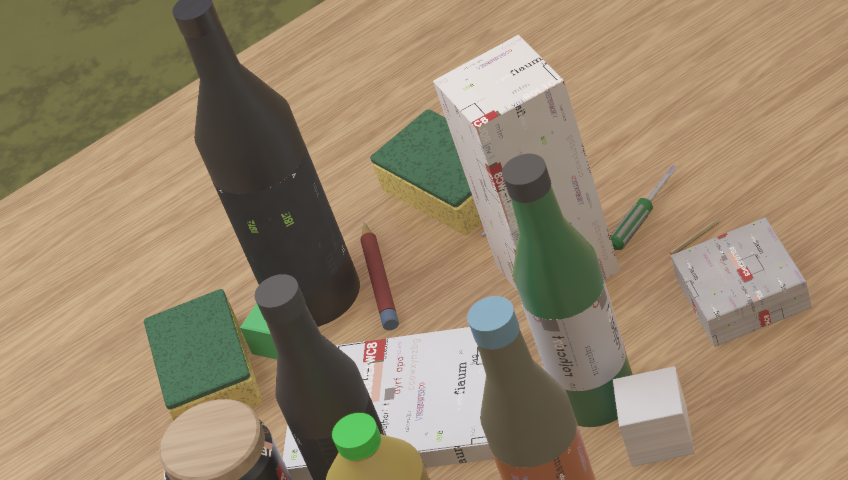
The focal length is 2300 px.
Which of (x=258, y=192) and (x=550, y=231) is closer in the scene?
(x=550, y=231)

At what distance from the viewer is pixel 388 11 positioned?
2.09 meters

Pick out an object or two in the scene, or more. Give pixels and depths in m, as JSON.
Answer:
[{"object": "bottle", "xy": [564, 296], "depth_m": 1.579}]

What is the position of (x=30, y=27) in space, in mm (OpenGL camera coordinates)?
(-568, 307, -3326)

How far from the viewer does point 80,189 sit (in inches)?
79.81

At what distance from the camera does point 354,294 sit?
6.006 ft

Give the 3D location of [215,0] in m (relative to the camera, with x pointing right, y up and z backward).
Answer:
(-0.294, 0.338, -3.252)

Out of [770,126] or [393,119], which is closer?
[770,126]

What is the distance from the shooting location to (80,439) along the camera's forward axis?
1803 mm

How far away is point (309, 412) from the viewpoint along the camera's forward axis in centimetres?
155.7

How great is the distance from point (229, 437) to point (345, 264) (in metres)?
0.27

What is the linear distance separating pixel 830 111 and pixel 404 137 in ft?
1.14

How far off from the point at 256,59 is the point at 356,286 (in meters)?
0.34

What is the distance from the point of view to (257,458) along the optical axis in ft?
5.19

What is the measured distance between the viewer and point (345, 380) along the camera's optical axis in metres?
1.56

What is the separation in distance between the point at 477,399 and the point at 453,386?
2.5cm

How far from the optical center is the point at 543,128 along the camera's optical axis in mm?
1662

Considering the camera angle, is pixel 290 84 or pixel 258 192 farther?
pixel 290 84
